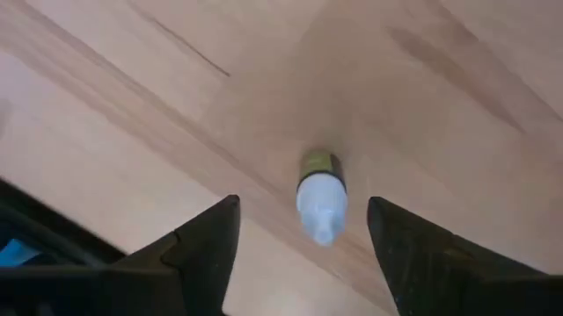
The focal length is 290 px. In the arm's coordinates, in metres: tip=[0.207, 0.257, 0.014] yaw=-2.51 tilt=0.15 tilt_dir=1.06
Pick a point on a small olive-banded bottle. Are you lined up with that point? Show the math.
Small olive-banded bottle: pixel (318, 195)
Where the gripper would land: (309, 207)
Gap right in the picture ≈ 0.003 m
Gap up in the picture ≈ 0.011 m
Picture right, in the arm's axes = (cos(yaw), sin(yaw)) = (cos(-2.51), sin(-2.51)) = (-0.807, -0.590)
Picture up, in the arm's axes = (-sin(yaw), cos(yaw)) = (0.590, -0.807)
Move = gap right * picture right + gap up * picture up = 0.003 * (-0.807, -0.590) + 0.011 * (0.590, -0.807) = (0.004, -0.011) m
Goal = tip + move = (0.207, 0.257) + (0.004, -0.011) = (0.211, 0.246) m
Length of the move = sqrt(0.004^2 + (-0.011)^2) = 0.012 m
Lined up (within 0.02 m)? 0.012 < 0.02, so yes
